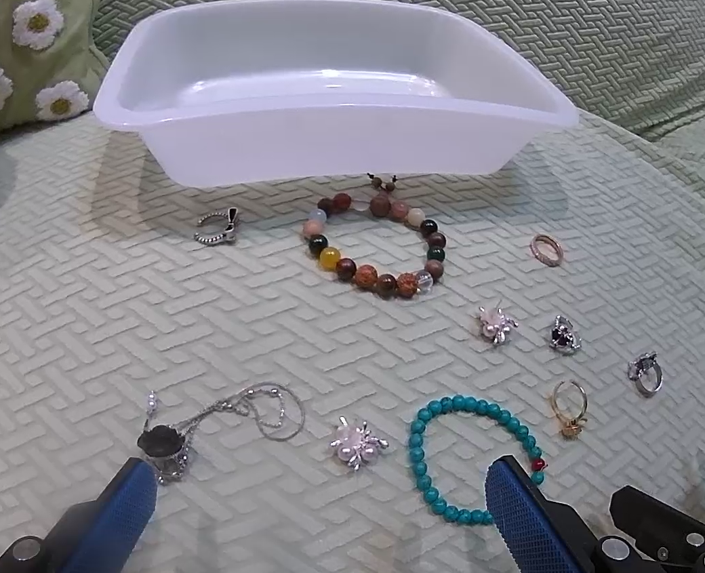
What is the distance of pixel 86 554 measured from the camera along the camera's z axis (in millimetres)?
57

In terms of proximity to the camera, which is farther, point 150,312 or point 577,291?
point 577,291

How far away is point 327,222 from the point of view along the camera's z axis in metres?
0.23

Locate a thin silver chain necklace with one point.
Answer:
(163, 443)

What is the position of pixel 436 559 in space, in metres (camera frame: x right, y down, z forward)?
(0.036, 0.105, 0.137)

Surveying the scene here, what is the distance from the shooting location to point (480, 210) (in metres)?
0.26

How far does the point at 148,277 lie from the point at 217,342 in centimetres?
5.4

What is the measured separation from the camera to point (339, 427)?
15.7cm

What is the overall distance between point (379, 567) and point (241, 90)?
13.42 inches

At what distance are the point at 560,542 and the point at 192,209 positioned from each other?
23.0 cm

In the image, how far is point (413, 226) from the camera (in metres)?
0.24

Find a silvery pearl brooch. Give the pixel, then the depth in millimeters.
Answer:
[358, 442], 155 millimeters

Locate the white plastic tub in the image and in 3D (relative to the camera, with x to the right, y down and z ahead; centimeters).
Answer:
(337,146), at (-0.7, -7.7, 22.1)

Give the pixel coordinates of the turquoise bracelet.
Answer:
(466, 458)

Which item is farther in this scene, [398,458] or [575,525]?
[398,458]

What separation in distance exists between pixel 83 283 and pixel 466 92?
1.055ft

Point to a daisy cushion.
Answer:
(5, 10)

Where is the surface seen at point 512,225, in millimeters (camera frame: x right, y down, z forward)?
(106, -43, 261)

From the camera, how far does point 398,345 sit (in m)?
0.19

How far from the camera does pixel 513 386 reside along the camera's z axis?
0.622ft

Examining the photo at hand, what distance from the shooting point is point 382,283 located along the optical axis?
0.678 feet

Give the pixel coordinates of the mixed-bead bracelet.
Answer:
[378,247]
